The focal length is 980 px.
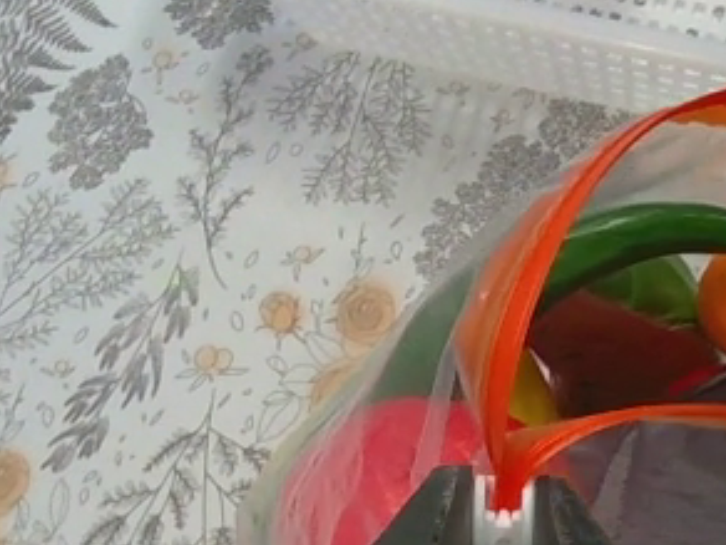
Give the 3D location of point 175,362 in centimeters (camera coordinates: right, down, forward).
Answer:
(-8.3, 4.1, 45.3)

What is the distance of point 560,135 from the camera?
459 mm

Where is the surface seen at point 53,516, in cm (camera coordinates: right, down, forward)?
(-13.2, 10.6, 43.5)

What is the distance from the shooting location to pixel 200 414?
44.0 centimetres

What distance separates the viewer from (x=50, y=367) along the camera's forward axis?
46.5 cm

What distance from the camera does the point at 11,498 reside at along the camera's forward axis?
443mm

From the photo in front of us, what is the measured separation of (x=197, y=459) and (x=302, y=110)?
175 millimetres

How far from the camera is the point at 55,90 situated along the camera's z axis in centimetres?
52.8

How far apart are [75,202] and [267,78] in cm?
11.0

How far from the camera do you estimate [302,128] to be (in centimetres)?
48.9

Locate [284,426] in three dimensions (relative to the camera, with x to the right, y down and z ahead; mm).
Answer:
(-33, 67, 429)

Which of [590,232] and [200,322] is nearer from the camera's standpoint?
[590,232]

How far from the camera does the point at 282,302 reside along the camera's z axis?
45.4cm

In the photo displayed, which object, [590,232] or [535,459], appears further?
[590,232]

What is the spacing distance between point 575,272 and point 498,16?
0.611ft

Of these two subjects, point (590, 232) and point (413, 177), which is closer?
point (590, 232)

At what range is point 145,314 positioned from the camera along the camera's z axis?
0.466 metres

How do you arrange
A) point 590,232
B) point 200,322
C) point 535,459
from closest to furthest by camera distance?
point 535,459
point 590,232
point 200,322

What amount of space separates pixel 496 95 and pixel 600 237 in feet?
0.934

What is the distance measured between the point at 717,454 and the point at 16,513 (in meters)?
0.356

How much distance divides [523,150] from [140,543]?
0.245 m

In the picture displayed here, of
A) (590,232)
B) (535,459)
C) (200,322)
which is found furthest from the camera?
(200,322)

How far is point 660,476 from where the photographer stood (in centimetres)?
16.3
